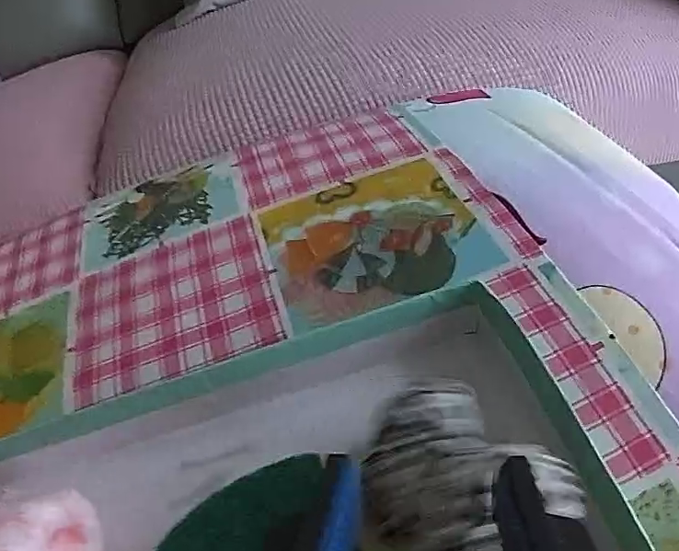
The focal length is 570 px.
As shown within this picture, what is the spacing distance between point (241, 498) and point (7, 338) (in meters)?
0.23

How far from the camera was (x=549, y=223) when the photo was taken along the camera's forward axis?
29.3cm

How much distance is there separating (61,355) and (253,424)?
14.5 centimetres

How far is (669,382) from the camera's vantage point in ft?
0.68

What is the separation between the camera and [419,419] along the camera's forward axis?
0.18 meters

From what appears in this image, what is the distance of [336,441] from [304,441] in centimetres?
1.4

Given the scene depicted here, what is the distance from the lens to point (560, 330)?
23.8cm

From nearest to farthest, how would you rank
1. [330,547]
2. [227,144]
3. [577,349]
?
[330,547] < [577,349] < [227,144]

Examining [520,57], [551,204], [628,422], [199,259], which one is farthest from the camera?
[520,57]

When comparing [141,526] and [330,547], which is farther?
[141,526]

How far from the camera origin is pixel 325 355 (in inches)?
9.16

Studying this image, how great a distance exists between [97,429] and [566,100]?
0.48 m

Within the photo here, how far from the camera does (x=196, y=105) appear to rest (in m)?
0.52

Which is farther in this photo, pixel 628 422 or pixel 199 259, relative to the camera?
pixel 199 259

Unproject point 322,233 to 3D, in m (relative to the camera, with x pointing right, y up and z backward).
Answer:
(-0.010, 0.024, -0.326)

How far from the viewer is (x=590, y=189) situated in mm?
313

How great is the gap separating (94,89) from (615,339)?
736 millimetres

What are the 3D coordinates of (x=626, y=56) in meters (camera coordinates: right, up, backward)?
(0.296, 0.242, -0.517)

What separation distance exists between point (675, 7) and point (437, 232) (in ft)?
1.82

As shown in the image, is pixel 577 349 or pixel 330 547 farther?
pixel 577 349

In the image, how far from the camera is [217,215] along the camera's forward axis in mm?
364

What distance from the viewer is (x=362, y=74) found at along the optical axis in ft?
1.62

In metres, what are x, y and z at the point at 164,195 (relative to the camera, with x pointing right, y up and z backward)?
(-0.128, 0.059, -0.395)
